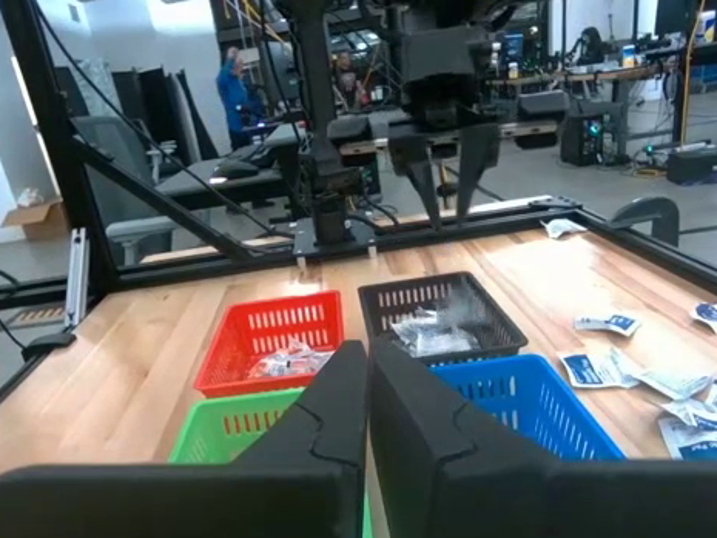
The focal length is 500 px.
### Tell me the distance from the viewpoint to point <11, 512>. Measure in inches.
1.3

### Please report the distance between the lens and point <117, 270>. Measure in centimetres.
74.6

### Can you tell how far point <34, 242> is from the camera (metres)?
4.578

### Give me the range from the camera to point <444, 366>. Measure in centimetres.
34.1

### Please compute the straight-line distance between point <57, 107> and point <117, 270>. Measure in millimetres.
246

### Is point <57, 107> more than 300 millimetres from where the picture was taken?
yes

